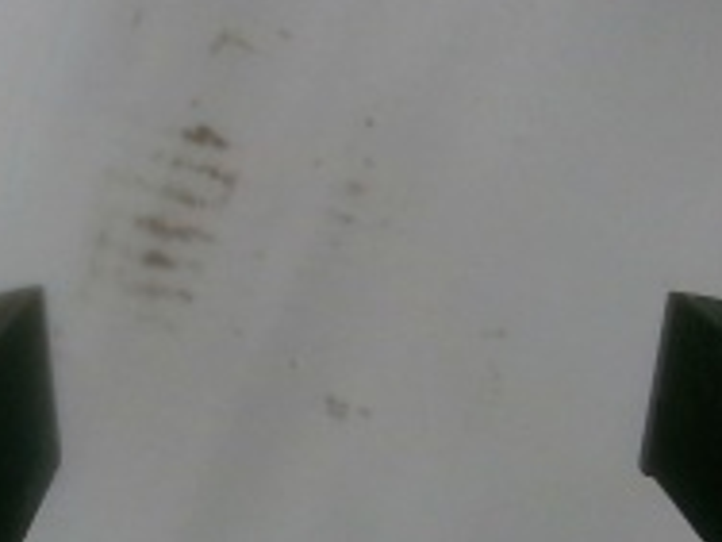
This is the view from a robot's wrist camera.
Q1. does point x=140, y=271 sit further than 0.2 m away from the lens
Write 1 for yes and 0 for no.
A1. 1

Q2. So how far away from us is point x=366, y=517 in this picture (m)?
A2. 0.283 m from the camera.

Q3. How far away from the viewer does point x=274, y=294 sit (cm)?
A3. About 28.3 cm from the camera.

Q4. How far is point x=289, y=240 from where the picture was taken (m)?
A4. 0.282 m or so.

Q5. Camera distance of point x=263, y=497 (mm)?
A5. Its depth is about 283 mm.

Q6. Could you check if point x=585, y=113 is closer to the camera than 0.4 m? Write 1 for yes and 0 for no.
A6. 1

